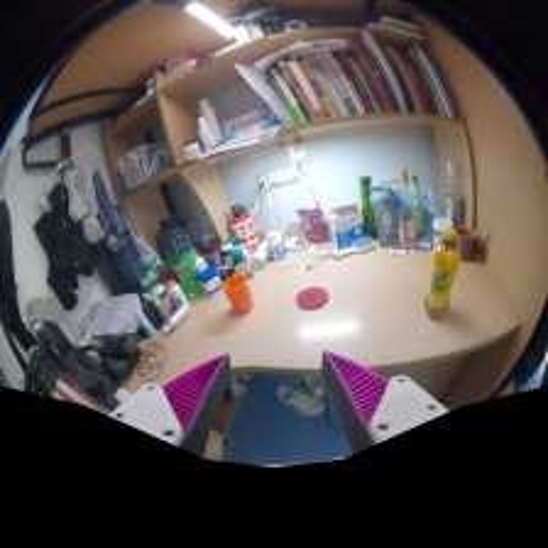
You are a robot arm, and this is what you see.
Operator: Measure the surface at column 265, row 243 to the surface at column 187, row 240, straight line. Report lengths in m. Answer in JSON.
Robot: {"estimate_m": 0.353}
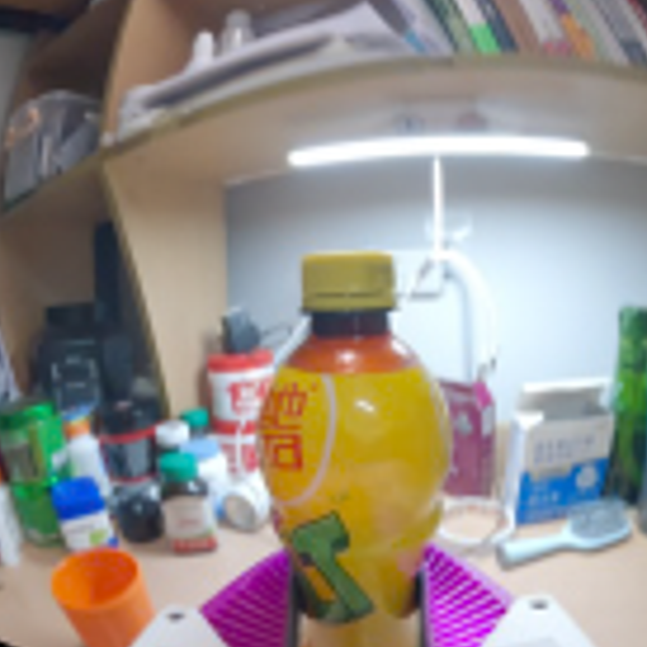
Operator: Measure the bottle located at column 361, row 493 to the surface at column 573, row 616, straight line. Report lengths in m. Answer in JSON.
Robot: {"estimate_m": 0.323}
